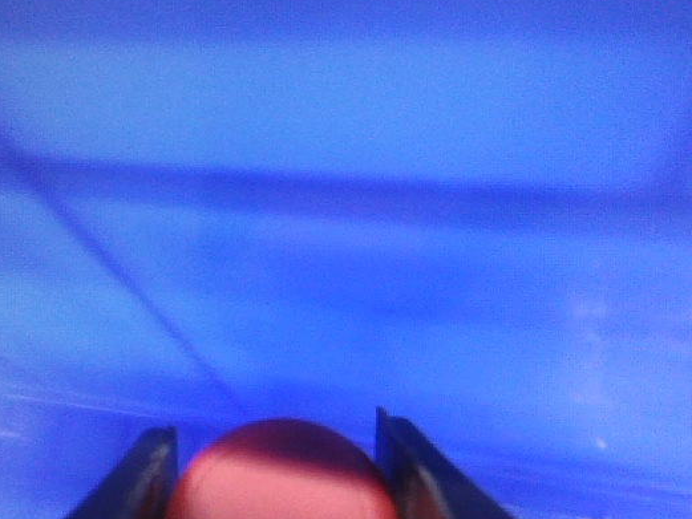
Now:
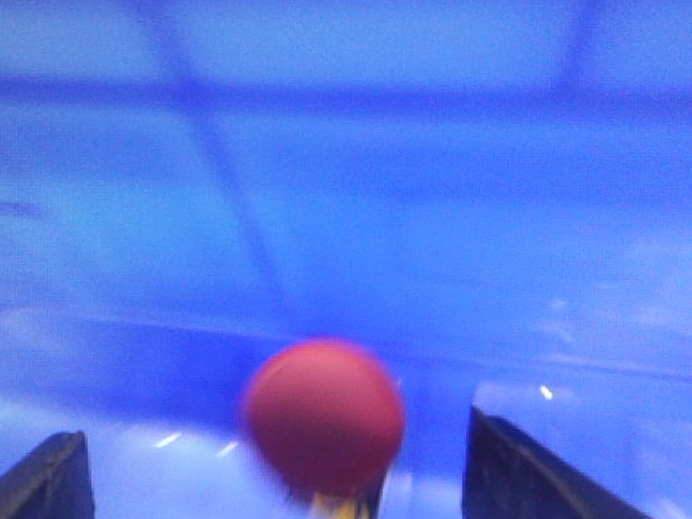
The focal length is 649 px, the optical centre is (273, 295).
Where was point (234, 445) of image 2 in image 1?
out of view
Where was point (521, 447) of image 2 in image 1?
on the gripper
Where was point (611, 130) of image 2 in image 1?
out of view
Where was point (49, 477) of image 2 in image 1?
on the gripper
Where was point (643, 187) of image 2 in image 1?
out of view
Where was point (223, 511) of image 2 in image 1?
out of view
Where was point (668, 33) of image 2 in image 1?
out of view
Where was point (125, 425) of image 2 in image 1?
out of view
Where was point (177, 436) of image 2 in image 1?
out of view
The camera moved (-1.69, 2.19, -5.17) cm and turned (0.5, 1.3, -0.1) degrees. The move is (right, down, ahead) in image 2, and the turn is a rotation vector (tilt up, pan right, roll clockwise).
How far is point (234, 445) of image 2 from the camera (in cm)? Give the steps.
Match in image 1: out of view, so can't triangulate
Depth by eye ≈ 21.9 cm
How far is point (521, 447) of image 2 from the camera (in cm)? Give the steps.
Match in image 1: it moves with the camera, so can't triangulate
Depth by eye ≈ 10.0 cm
